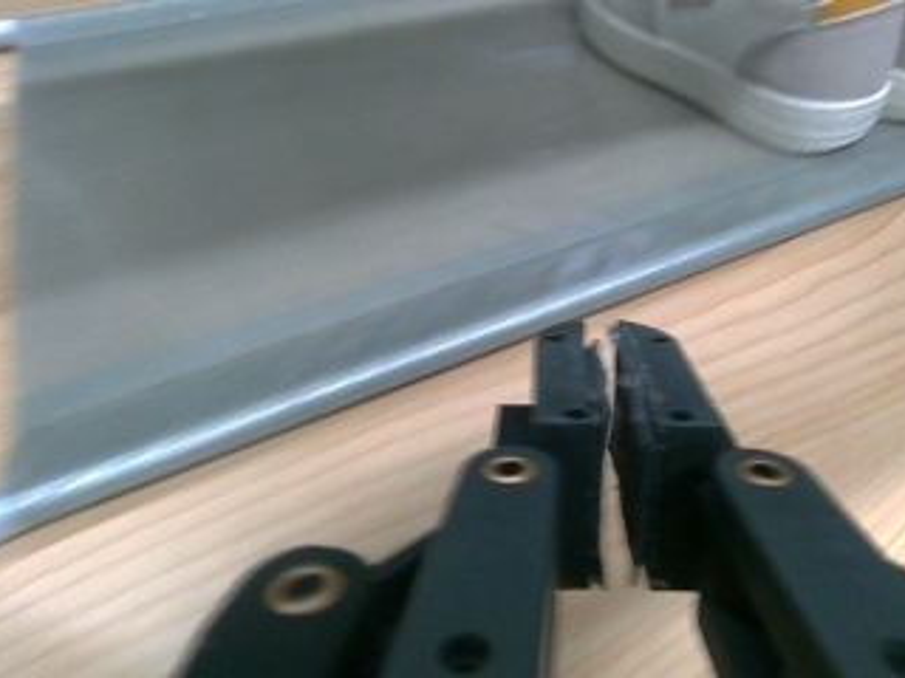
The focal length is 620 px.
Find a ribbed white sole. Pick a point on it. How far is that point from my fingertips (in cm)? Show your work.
Where the fingertips would meet: pixel (592, 380), depth ≈ 11.4 cm
Ribbed white sole: pixel (801, 125), depth ≈ 24.3 cm
Forward = object depth - fingertip depth = 24.3 - 11.4 = 12.9 cm
Right of the fingertips ≈ 9.4 cm
Down from the fingertips ≈ -9.3 cm
Distance = sqrt(forward^2 + right^2 + down^2) = sqrt(12.9^2 + 9.4^2 + (-9.3)^2) = 18.5 cm
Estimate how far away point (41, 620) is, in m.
0.135
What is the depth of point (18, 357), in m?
0.175
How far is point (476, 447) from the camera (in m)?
0.164
